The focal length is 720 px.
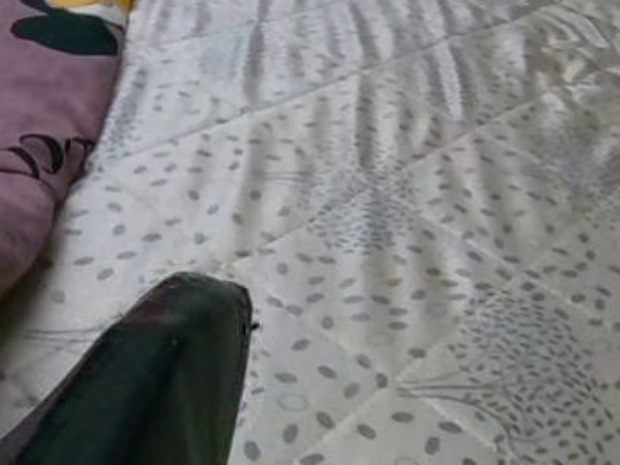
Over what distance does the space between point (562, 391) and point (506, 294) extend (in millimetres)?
58

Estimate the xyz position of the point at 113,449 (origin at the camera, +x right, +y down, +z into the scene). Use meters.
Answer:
(-0.016, 0.018, 0.063)

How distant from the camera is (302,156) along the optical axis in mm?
401

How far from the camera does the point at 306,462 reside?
0.825 feet

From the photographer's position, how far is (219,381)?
92 mm

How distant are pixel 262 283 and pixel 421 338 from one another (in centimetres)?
7.3

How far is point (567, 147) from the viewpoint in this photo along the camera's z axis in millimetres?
441

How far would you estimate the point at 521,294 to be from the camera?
0.329 meters

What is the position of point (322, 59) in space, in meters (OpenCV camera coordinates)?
(0.009, -0.118, 0.494)

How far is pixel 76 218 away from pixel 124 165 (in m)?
0.046

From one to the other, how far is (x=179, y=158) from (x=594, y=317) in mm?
224

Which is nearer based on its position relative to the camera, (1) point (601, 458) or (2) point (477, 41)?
(1) point (601, 458)

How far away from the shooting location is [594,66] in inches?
21.44

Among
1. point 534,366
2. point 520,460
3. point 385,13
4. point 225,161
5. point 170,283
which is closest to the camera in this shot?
point 170,283

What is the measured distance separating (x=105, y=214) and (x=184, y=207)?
3.5 cm

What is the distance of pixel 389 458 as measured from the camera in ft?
0.836

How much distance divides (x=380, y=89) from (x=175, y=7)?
0.541ft

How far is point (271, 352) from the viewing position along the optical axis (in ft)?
0.947

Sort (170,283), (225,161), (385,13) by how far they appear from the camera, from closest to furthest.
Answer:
(170,283), (225,161), (385,13)

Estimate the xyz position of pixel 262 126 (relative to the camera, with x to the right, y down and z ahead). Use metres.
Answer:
(-0.026, -0.060, 0.419)

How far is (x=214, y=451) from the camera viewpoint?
9.1 centimetres

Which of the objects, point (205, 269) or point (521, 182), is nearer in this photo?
point (205, 269)

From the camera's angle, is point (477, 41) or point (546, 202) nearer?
point (546, 202)
